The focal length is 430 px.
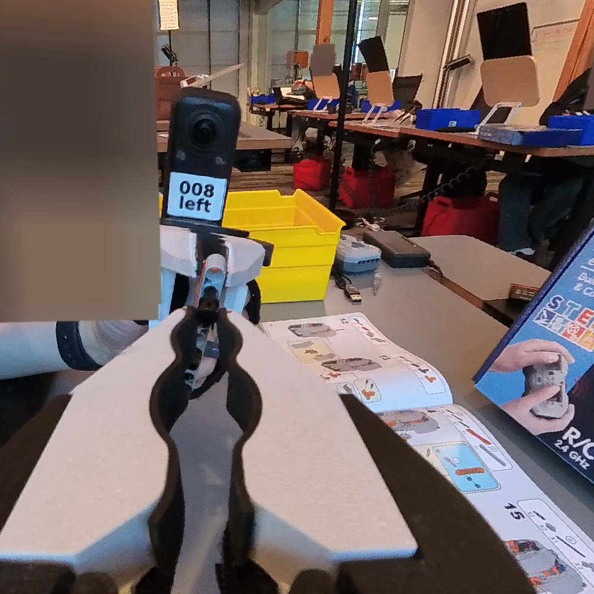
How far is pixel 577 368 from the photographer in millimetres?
334

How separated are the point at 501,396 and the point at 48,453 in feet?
1.190

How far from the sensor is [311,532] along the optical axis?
64 millimetres

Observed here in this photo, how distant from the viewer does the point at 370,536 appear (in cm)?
6.6

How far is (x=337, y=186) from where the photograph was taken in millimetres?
3579

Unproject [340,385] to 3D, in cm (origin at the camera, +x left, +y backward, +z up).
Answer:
(-3.2, -38.4, -8.0)

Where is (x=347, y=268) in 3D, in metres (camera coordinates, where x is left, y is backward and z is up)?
(-0.061, -0.663, 0.035)

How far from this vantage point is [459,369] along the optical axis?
0.458m

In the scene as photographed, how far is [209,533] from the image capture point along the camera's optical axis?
0.250 m

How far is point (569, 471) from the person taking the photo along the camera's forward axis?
34.2cm

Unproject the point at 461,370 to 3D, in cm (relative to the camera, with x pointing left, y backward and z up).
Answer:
(-15.1, -45.5, -7.7)

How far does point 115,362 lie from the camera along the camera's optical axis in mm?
97

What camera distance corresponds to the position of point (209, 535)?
248 mm

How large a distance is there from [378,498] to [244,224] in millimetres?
664
